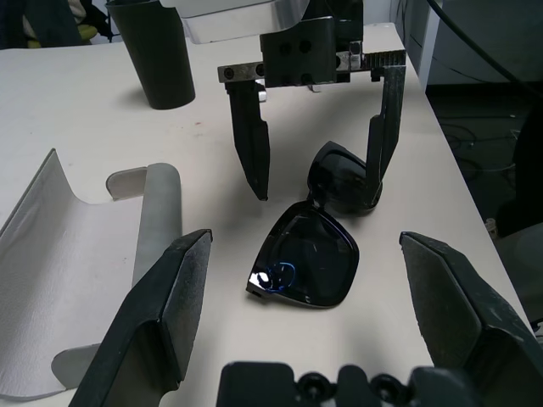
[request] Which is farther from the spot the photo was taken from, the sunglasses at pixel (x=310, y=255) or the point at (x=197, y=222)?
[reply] the point at (x=197, y=222)
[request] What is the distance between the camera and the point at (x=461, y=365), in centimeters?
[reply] approx. 7.6 cm
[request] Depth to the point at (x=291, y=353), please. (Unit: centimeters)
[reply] approx. 15.4 cm
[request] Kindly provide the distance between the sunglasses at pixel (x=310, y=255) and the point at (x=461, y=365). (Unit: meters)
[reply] approx. 0.113 m
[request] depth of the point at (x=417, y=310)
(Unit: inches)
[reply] approx. 4.0 in
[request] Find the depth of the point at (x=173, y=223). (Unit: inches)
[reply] approx. 8.5 in
